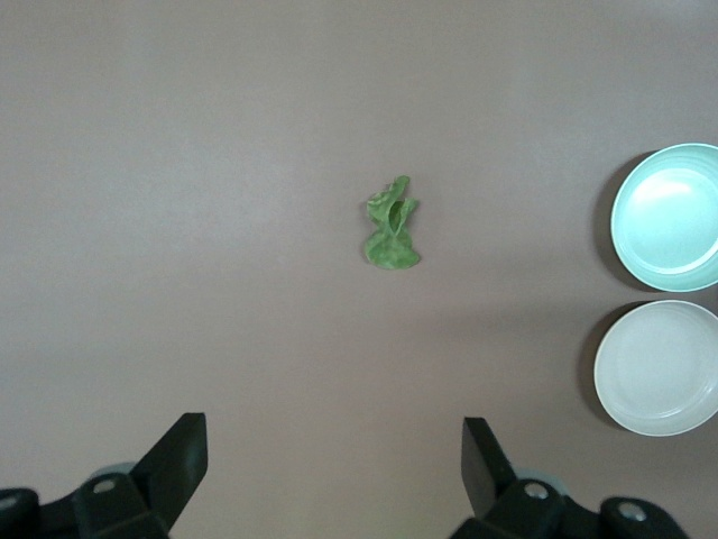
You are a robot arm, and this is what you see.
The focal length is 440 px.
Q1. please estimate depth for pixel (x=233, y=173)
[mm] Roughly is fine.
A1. 603 millimetres, roughly.

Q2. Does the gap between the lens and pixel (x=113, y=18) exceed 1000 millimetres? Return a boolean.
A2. false

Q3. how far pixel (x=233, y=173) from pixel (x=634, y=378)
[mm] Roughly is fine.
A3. approx 640 millimetres

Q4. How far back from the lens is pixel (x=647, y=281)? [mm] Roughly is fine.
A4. I'd estimate 588 millimetres.

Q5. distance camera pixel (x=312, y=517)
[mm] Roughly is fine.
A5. Close to 663 millimetres.

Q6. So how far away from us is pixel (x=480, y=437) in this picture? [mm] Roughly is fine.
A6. Approximately 133 millimetres.

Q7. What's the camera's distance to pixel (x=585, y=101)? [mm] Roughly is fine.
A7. 586 millimetres, roughly.

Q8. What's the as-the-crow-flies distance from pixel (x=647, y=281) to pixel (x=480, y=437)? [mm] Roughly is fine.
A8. roughly 577 millimetres

